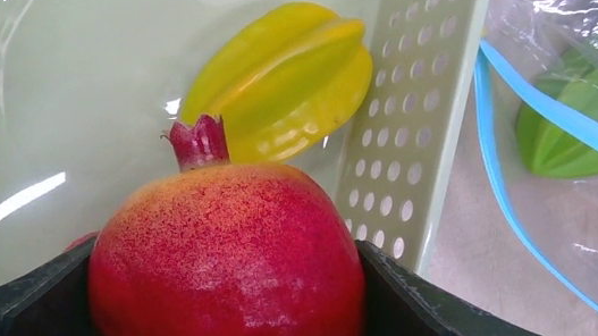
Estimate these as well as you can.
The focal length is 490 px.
- Tell me the gap between the fingertips and the pale green basket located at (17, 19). Answer in centimetres. Roughly is fine. Spell it out.
- sixteen centimetres
- How far are you from the red fruit located at (227, 273)? Measure from the fingertips. Answer in centimetres. Roughly is fine. Spell it out.
- five centimetres
